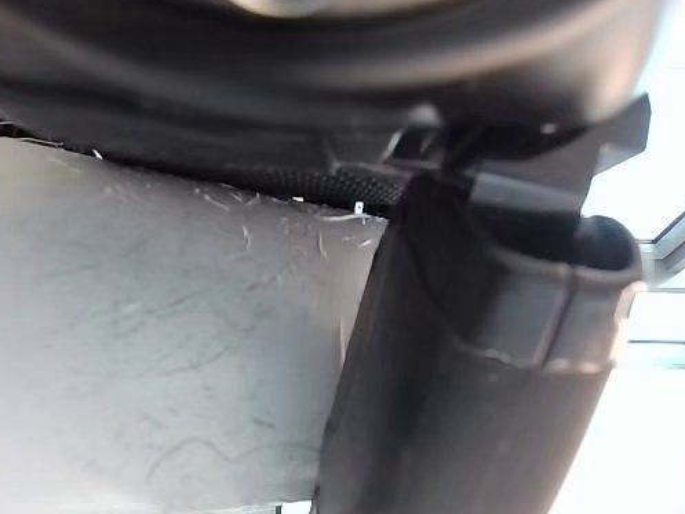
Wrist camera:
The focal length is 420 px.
### For the point at (0, 228) and the point at (108, 28), whose distance to the camera is larger?
The point at (0, 228).

### Estimate the distance that separates the point at (179, 244) and the point at (42, 252).
0.9 inches.

### Is it more than 1 inch from the camera to the point at (349, 372)?
Yes.

